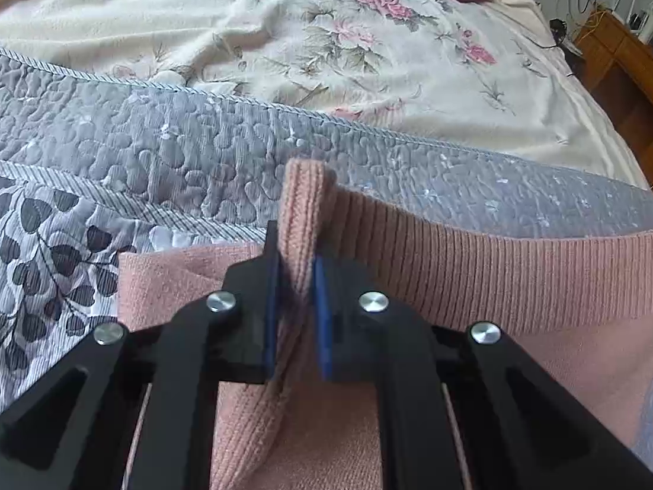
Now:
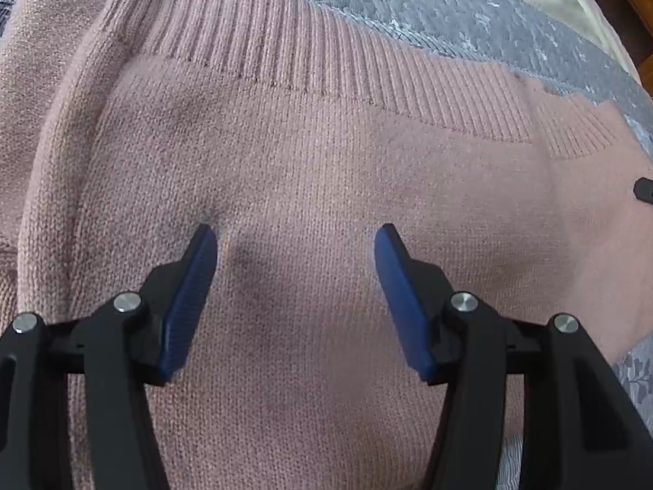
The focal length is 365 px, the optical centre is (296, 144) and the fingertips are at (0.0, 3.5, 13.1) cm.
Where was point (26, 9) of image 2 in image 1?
[134, 295]
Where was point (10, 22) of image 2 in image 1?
[121, 299]
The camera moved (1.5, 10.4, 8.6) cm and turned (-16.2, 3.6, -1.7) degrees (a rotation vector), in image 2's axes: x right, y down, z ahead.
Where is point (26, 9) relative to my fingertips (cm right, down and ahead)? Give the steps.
Same point in image 1: (134, 295)
Lens distortion: too large to triangulate
Depth by eye: about 14.0 cm
Right of the camera: about -13.9 cm
Down from the camera: about -6.9 cm
Offset = (right, down, depth) - fingertips = (-13.9, -6.9, 14.0) - (0.0, 3.5, 13.1) = (-13.9, -10.4, 0.9) cm
Between the fingers? no
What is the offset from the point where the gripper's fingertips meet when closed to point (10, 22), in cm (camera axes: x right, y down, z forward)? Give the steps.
Same point in image 1: (121, 299)
Lens distortion: too large to triangulate
Depth by eye: about 13.6 cm
Right of the camera: about -14.7 cm
Down from the camera: about -6.2 cm
Offset = (right, down, depth) - fingertips = (-14.7, -6.2, 13.6) - (0.0, 3.5, 13.1) = (-14.7, -9.7, 0.5) cm
Between the fingers? no
